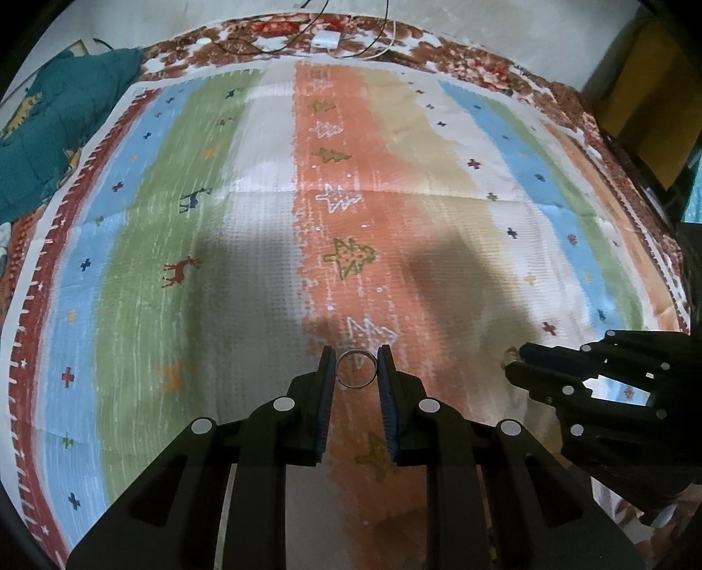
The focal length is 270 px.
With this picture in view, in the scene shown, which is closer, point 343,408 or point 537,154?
point 343,408

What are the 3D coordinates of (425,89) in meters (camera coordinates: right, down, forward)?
(0.142, -0.406, 0.421)

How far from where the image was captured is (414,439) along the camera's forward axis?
67 mm

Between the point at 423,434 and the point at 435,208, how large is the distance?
0.24m

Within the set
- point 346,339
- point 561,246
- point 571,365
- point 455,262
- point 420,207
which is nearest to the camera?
point 571,365

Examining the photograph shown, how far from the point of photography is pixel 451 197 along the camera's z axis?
273mm

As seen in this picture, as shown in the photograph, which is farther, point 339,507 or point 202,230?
point 202,230

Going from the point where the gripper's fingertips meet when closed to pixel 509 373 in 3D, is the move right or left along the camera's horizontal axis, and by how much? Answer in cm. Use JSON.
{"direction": "right", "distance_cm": 9.9}

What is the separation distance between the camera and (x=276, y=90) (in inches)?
13.08

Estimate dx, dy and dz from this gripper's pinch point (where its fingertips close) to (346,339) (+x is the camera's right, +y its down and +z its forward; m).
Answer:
(-0.006, -0.001, 0.055)

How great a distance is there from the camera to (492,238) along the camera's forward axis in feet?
0.84

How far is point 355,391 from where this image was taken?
0.558 feet

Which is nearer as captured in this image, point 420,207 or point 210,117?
point 420,207

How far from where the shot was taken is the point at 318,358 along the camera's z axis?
0.18 metres

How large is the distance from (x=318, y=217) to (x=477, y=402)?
0.20 metres

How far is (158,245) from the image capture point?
0.628ft

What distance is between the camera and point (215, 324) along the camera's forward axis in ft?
0.57

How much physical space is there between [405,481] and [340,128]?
0.38m

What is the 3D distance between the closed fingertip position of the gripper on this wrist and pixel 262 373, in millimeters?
73

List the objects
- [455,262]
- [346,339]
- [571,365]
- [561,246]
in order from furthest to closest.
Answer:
[561,246] > [455,262] > [346,339] > [571,365]

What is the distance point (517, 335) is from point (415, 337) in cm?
10.3

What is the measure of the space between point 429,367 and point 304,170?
219 millimetres

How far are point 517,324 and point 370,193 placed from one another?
189mm

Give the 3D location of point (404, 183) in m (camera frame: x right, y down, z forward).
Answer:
(0.052, -0.113, 0.270)

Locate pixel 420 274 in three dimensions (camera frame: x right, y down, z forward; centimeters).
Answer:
(5.4, -1.3, 22.1)

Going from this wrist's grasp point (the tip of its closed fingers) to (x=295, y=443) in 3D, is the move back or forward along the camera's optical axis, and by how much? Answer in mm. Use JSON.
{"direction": "back", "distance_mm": 68}

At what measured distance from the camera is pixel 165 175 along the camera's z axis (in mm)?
228
